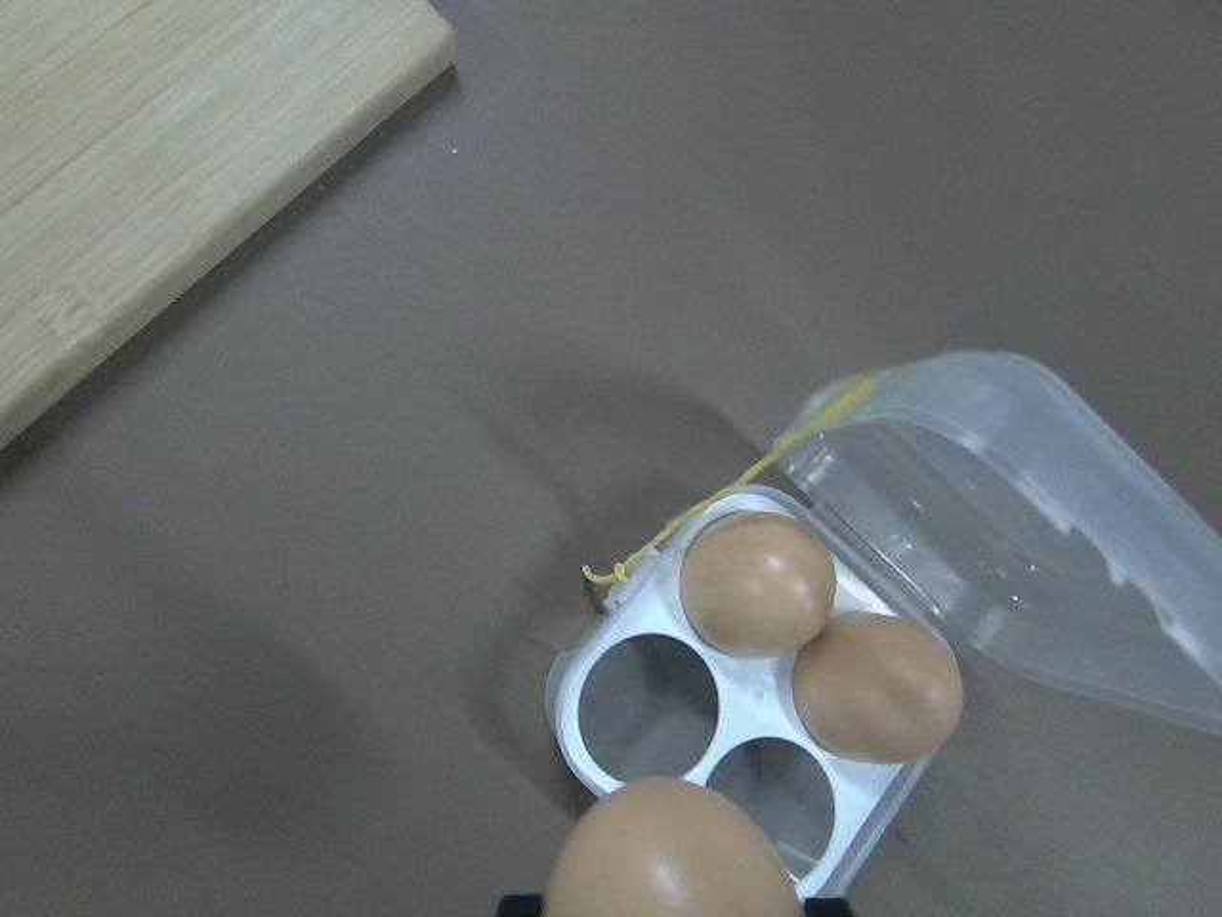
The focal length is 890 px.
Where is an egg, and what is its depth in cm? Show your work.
Location: (663, 849)
Opposite edges: (564, 847), (772, 847)
Apparent size = 772 − 564 = 208 px
Actual size ≈ 3.5 cm
Distance from the camera = focal length × actual size ÷ apparent size = 890 × 3.5 ÷ 208 = 15.0 cm
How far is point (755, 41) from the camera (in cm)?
32.6
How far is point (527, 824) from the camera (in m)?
0.27
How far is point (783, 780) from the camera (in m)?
0.28
